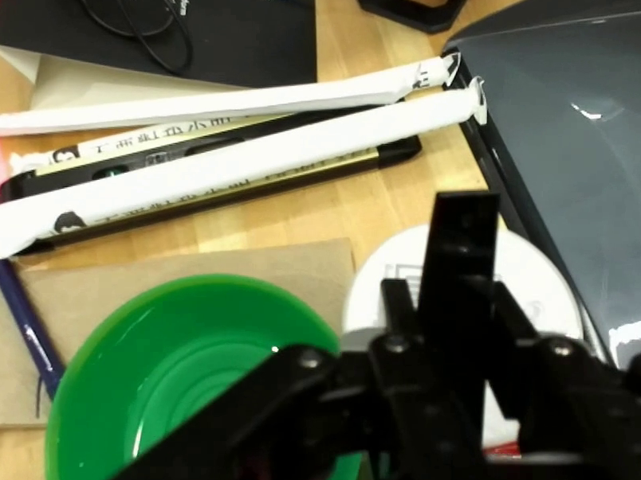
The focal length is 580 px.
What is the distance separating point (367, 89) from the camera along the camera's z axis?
29.8 centimetres

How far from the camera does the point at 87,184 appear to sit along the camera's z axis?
0.291 metres

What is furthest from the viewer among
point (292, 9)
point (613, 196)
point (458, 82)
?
point (292, 9)

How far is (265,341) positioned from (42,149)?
0.174 meters

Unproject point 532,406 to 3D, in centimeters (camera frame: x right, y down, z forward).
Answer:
(4.6, 3.7, 12.6)

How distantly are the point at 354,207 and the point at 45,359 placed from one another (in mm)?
169

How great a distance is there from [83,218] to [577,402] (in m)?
0.254

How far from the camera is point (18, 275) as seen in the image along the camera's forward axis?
0.306 m

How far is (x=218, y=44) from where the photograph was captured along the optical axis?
33.8 centimetres

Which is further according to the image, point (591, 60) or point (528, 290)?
point (591, 60)

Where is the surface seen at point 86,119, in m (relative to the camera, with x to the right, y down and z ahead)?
(-0.124, -0.064, 0.318)

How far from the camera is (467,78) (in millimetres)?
335

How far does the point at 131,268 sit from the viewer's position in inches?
12.09

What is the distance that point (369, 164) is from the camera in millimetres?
312

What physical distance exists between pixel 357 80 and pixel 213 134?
8.2cm

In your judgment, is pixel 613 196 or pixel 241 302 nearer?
pixel 241 302

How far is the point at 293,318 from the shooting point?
0.248 metres

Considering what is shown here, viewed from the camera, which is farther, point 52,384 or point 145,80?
point 145,80

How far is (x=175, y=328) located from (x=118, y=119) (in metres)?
0.122

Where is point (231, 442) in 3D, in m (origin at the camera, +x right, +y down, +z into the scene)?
(-0.014, 0.032, 0.093)

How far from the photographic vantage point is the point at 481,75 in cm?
33.1

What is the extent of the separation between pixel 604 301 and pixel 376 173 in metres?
0.132

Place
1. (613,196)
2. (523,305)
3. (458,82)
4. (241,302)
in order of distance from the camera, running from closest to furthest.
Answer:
1. (523,305)
2. (241,302)
3. (613,196)
4. (458,82)
